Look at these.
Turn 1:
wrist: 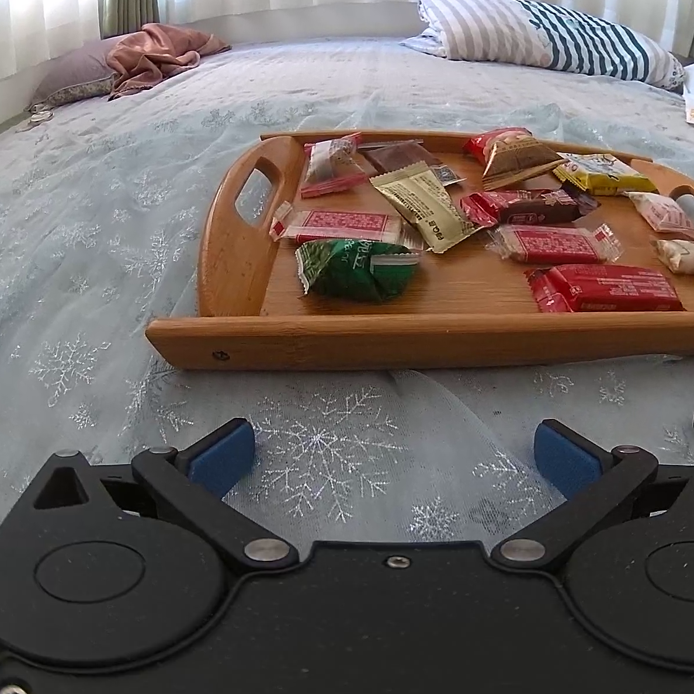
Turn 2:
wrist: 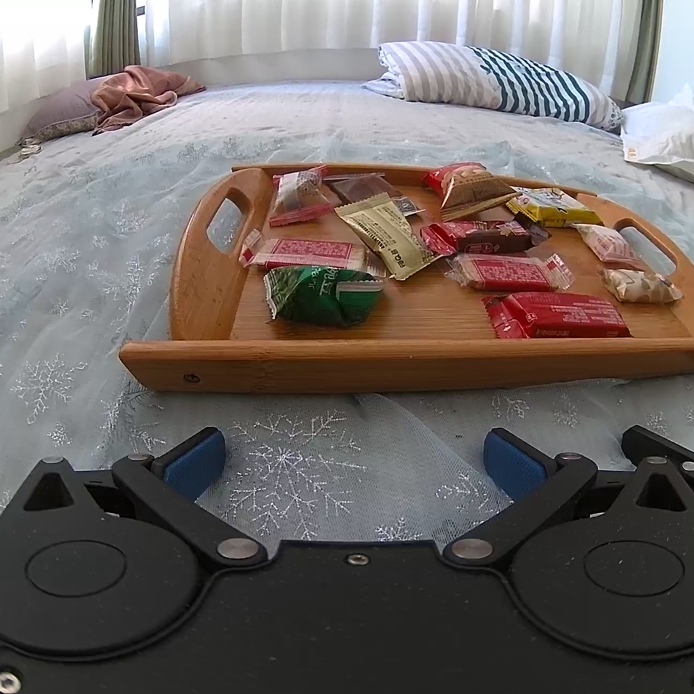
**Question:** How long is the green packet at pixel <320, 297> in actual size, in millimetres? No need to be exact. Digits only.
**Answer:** 56

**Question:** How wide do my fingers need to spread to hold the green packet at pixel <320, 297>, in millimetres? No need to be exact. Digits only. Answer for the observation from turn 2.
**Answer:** 29

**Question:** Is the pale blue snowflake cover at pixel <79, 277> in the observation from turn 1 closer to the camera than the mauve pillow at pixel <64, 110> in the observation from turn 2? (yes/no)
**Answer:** Yes

